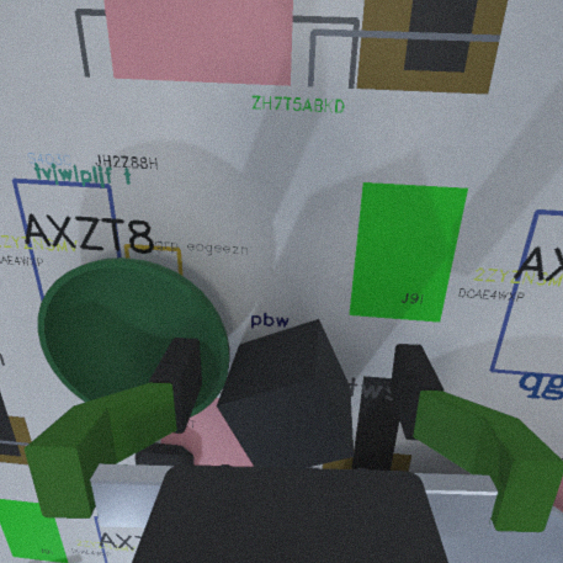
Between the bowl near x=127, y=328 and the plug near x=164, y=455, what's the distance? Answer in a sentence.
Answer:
A straight line from the bowl near x=127, y=328 to the plug near x=164, y=455 would be 3.1 inches long.
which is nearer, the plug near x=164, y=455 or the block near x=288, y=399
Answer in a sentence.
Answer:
For the plug near x=164, y=455 versus the block near x=288, y=399, closer to the camera is the block.
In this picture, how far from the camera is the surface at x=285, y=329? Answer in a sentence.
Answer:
The surface at x=285, y=329 has a depth from the camera of 7.6 inches.
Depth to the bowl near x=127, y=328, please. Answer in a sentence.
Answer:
The distance between the lens and the bowl near x=127, y=328 is 7.8 inches.
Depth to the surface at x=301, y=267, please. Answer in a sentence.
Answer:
In this image, the depth of the surface at x=301, y=267 is roughly 7.0 inches.
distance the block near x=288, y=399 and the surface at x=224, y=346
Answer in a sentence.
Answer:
Measured point to point, the block near x=288, y=399 and the surface at x=224, y=346 are 1.4 inches apart.
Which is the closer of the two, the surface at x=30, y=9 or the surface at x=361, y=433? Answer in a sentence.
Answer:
Of the surface at x=30, y=9 and the surface at x=361, y=433, the one in front from the camera's view is the surface at x=30, y=9.
